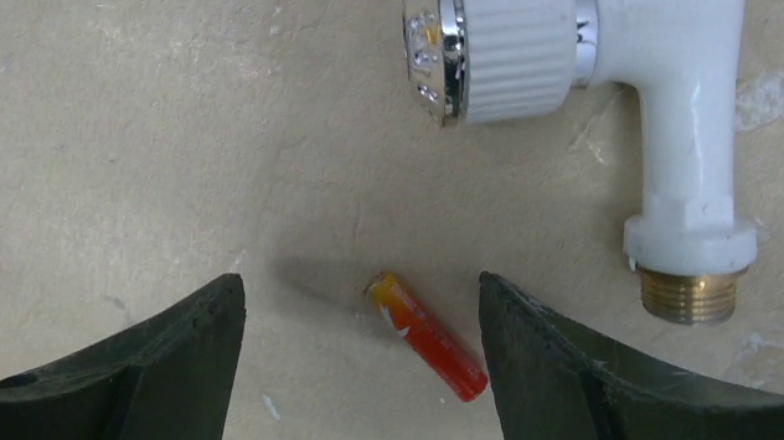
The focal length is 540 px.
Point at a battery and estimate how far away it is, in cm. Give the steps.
Location: (414, 324)
Edges: (373, 279), (480, 393)
Size in pixels = sqrt((480 - 373)^2 + (393 - 279)^2) = 156 px
True size ≈ 4.4 cm
Distance from the camera = focal length * true size / size in pixels = 540 * 4.4 / 156 = 15.2 cm
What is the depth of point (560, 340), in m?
0.094
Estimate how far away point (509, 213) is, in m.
0.147
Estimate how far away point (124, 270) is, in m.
0.171
